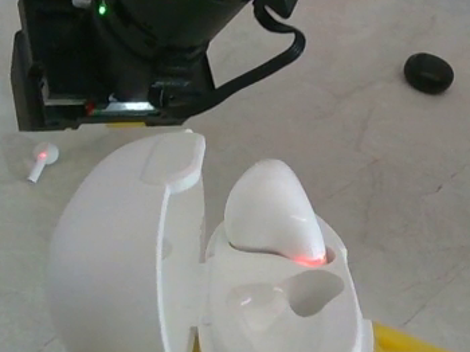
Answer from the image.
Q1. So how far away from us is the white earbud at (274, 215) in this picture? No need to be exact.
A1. 8 cm

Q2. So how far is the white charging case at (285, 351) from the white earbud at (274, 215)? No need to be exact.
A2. 2 cm

